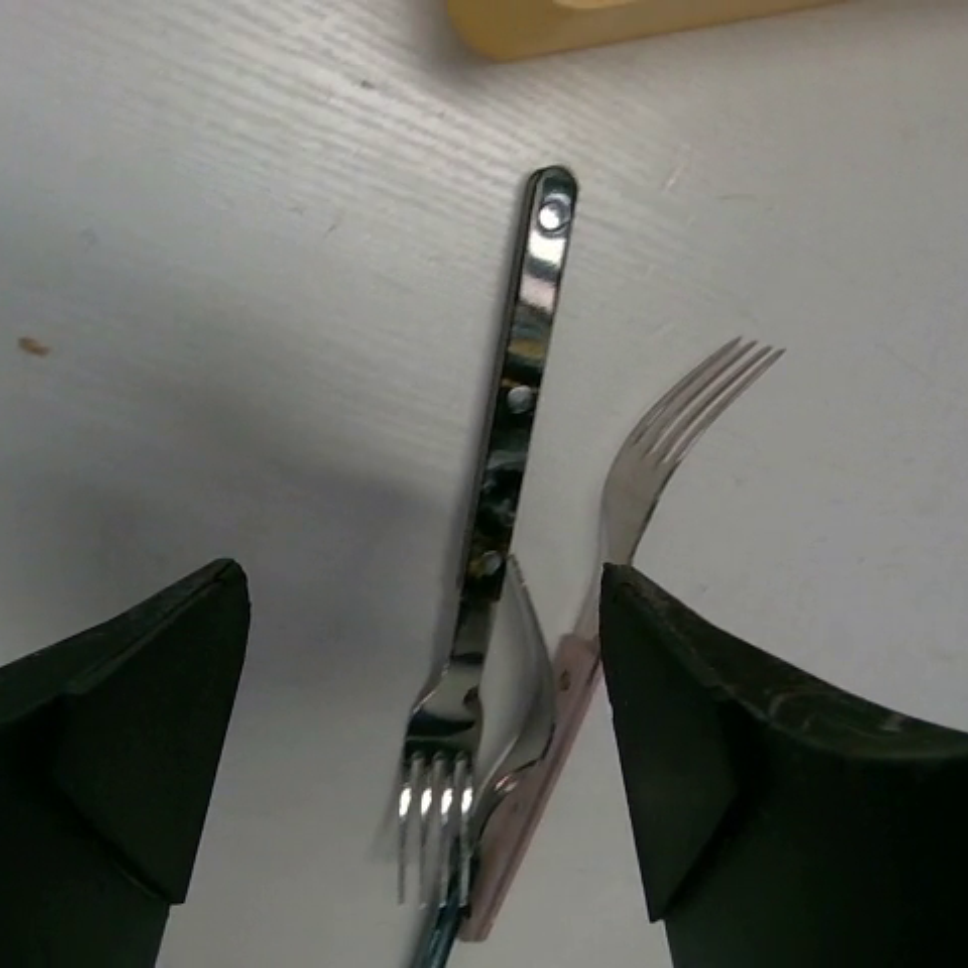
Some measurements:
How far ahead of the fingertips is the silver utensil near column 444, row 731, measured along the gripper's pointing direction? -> around 0.015 m
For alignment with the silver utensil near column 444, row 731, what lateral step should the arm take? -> 0.004 m right
